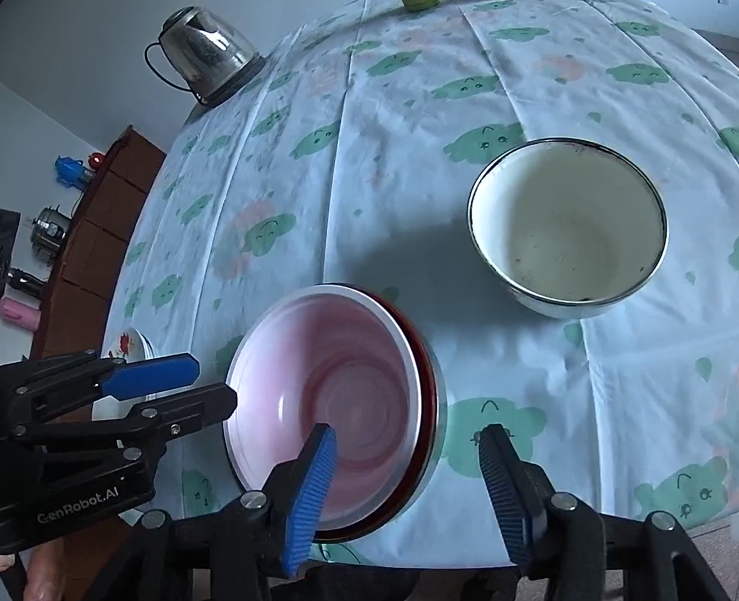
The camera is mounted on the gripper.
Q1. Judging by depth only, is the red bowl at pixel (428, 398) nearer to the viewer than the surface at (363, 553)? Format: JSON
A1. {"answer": true}

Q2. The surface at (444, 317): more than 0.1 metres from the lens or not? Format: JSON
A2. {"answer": true}

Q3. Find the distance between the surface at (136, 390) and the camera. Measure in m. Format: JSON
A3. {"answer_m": 0.157}

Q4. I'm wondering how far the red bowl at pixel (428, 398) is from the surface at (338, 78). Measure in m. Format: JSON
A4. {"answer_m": 0.441}

